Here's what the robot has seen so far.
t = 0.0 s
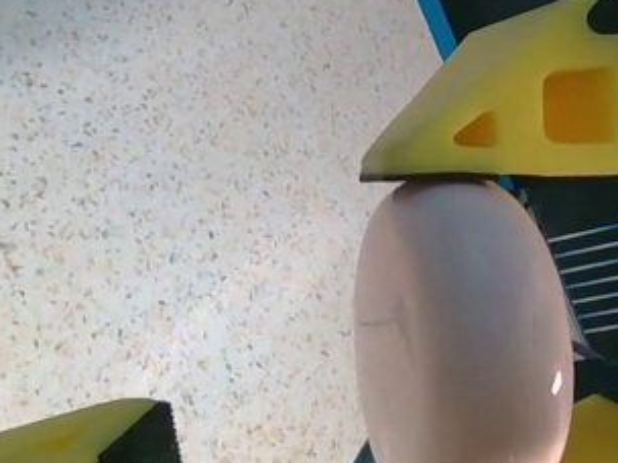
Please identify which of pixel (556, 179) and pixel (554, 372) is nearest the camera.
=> pixel (554, 372)
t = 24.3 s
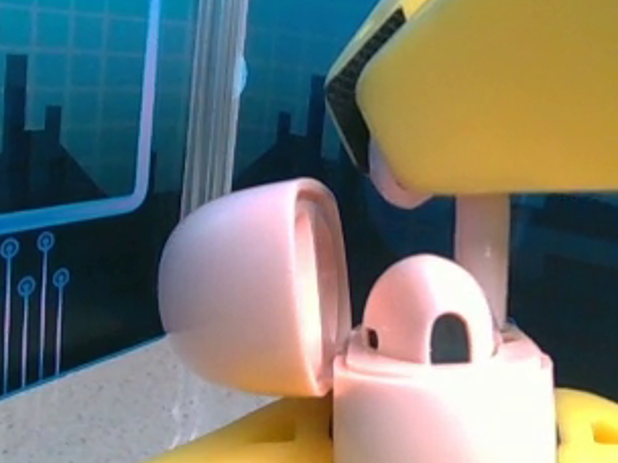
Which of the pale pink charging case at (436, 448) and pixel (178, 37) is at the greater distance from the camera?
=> pixel (178, 37)
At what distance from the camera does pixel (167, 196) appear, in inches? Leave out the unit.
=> 35.1
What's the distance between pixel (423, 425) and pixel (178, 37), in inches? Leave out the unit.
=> 32.4
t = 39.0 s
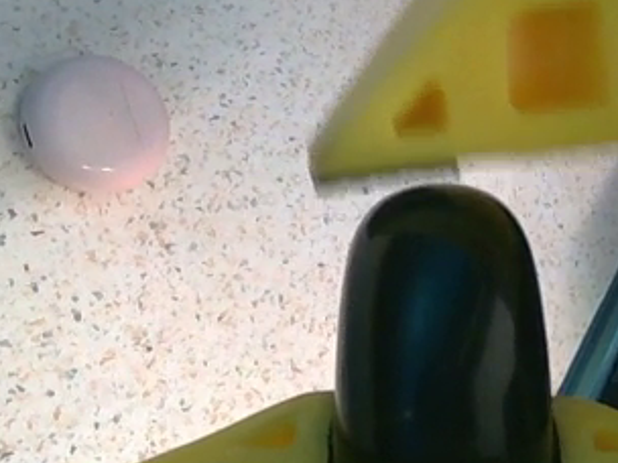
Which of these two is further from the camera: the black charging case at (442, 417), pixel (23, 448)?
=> pixel (23, 448)
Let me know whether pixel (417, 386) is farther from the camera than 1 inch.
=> Yes
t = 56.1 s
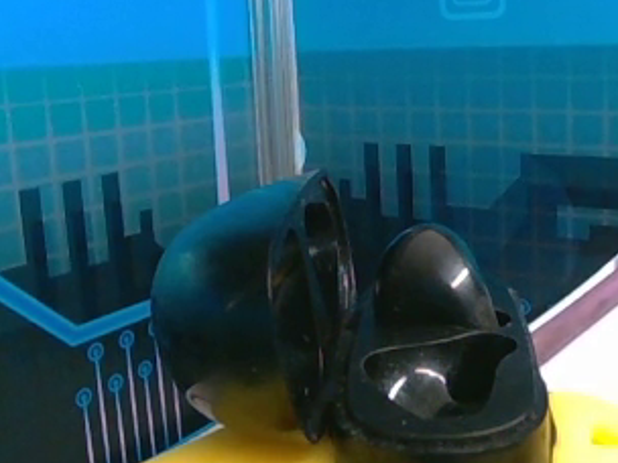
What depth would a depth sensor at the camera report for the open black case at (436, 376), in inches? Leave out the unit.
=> 3.2
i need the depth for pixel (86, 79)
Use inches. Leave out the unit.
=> 30.6
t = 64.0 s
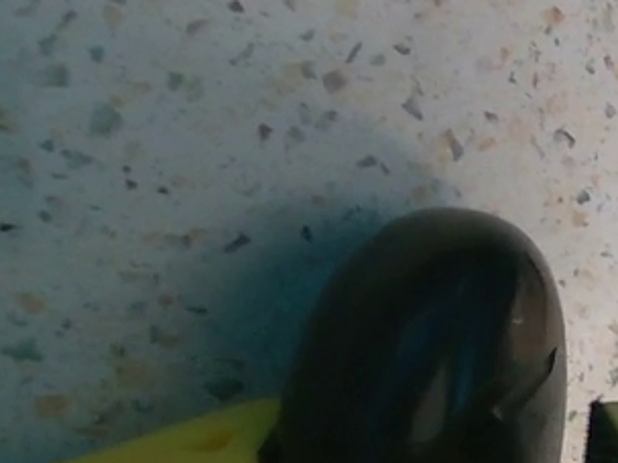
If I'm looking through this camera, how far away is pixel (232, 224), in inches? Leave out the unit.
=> 3.9
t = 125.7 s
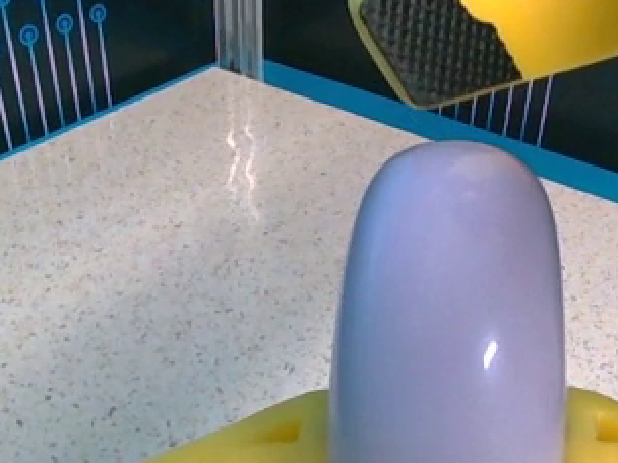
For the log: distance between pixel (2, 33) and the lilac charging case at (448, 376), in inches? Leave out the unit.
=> 27.9
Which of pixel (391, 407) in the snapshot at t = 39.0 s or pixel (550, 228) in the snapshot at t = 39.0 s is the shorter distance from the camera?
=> pixel (391, 407) in the snapshot at t = 39.0 s
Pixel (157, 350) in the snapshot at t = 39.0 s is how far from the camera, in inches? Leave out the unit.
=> 11.6
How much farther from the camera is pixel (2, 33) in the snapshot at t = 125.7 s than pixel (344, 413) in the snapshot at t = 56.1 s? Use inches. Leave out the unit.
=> 24.3
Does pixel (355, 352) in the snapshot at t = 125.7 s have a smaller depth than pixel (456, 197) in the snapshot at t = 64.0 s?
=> Yes
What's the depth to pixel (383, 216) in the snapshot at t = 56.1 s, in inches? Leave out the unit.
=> 36.2
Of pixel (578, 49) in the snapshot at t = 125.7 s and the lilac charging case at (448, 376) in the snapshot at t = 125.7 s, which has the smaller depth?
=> lilac charging case at (448, 376) in the snapshot at t = 125.7 s
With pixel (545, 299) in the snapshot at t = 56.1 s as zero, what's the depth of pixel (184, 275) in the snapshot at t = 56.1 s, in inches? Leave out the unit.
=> -29.1
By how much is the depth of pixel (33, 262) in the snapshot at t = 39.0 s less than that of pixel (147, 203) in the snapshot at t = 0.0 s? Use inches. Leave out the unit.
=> 3.5
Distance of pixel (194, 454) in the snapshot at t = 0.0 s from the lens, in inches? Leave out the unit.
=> 14.1
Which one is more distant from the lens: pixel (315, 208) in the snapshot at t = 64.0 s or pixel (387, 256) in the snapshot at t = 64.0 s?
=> pixel (315, 208) in the snapshot at t = 64.0 s
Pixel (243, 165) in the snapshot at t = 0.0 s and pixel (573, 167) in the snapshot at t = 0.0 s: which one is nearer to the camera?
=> pixel (573, 167) in the snapshot at t = 0.0 s
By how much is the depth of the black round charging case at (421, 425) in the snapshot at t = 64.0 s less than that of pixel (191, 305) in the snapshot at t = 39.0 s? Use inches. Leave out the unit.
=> 9.2
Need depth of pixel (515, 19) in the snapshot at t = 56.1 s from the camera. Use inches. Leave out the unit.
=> 30.0
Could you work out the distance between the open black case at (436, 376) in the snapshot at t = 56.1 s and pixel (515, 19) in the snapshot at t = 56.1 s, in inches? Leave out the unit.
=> 29.3
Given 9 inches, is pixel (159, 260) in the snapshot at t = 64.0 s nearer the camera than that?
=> Yes
